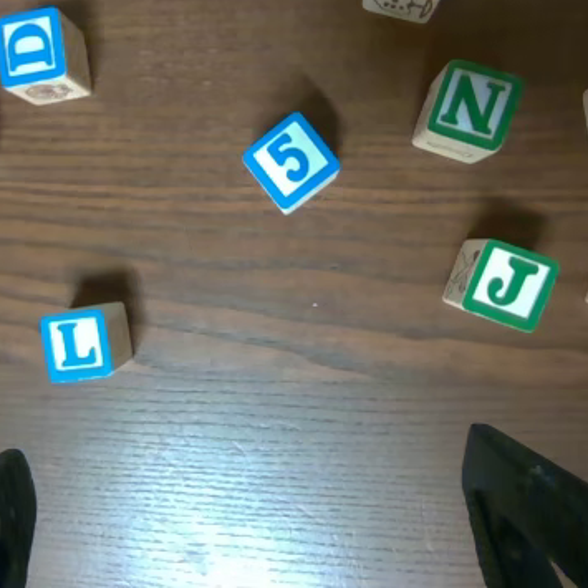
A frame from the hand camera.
Moving your eyes downward from the top of the picture, which do you hit first: the blue cube at (40, 42) or the blue-framed cube at (290, 159)? -> the blue cube
In the camera image, does the blue cube at (40, 42) fail to be on the gripper's left? -> no
Treating the picture as a map oriented with south at the top, which is further south: the blue-framed cube at (290, 159) or the blue cube at (40, 42)? -> the blue cube
Sweeping the gripper from the image's left edge toward its right edge, which object does it meet first, the blue-framed cube at (290, 159) or the blue cube at (40, 42)? -> the blue cube
